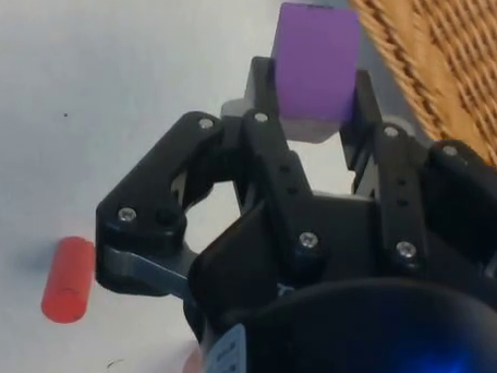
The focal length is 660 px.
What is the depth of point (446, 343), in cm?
10.9
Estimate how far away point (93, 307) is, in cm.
50.7
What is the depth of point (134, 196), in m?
0.158
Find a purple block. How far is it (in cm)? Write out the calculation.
Location: (316, 68)
Edge pixels: (275, 69), (354, 78)
Apparent size = sqrt((354 - 275)**2 + (78 - 69)**2) = 80 px
Real size ~ 2.5 cm
Distance from the camera = focal length * real size / apparent size = 660 * 2.5 / 80 = 20.6 cm
